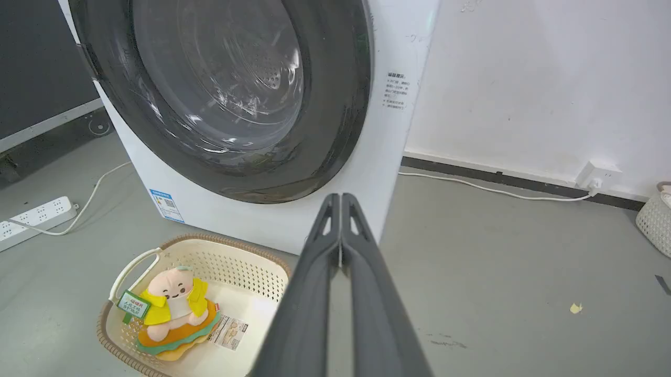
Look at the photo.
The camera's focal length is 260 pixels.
Q1. how far between pixel x=467, y=96 and pixel x=161, y=359
I need it in centimetres. Roughly is fine.
A1. 101

Q2. Tell which is farther away: pixel x=168, y=324 or pixel x=88, y=289.
A2. pixel x=88, y=289

Q3. How far would I have to move to get from pixel x=87, y=285 to pixel x=605, y=111 in a straight line? I need it in centimetres. Roughly is fine.
A3. 148

